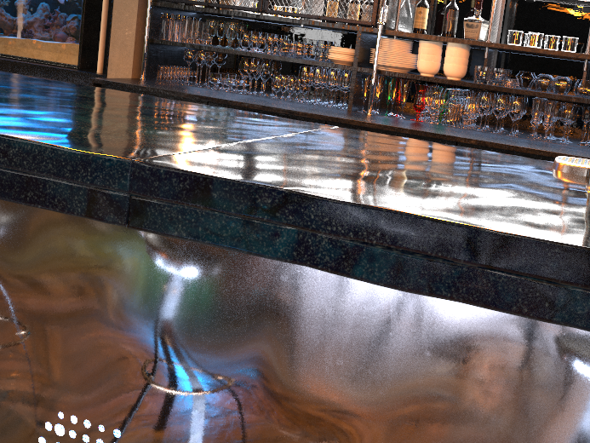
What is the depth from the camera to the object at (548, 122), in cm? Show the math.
Edges: (552, 100), (545, 139)
True size across the line of sight: about 22.2 cm
Size in pixels = sqrt((552 - 545)^2 + (139 - 100)^2) = 40 px
Focal length: about 760 px
Depth = focal length * true size / size in pixels = 760 * 22.2 / 40 = 421.8 cm
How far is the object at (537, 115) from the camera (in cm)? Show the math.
Edges: (542, 98), (532, 138)
True size across the line of sight: about 24.1 cm
Size in pixels = sqrt((542 - 532)^2 + (138 - 98)^2) = 41 px
Depth = focal length * true size / size in pixels = 760 * 24.1 / 41 = 446.7 cm
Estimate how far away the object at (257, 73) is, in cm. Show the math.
Edges: (258, 58), (259, 93)
True size across the line of sight: about 23.0 cm
Size in pixels = sqrt((259 - 258)^2 + (93 - 58)^2) = 35 px
Depth = focal length * true size / size in pixels = 760 * 23.0 / 35 = 499.4 cm
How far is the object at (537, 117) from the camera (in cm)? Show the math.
Edges: (541, 98), (531, 138)
True size across the line of sight: about 23.8 cm
Size in pixels = sqrt((541 - 531)^2 + (138 - 98)^2) = 41 px
Depth = focal length * true size / size in pixels = 760 * 23.8 / 41 = 441.2 cm
